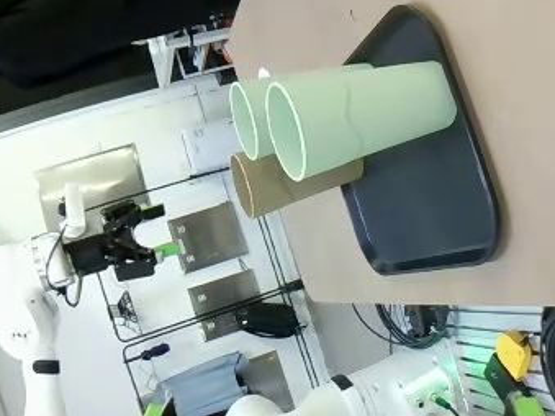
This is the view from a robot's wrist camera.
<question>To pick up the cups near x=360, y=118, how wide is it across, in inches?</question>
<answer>2.8in</answer>
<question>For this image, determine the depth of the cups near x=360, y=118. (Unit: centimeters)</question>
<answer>48.5cm</answer>
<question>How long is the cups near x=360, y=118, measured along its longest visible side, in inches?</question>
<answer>6.6in</answer>
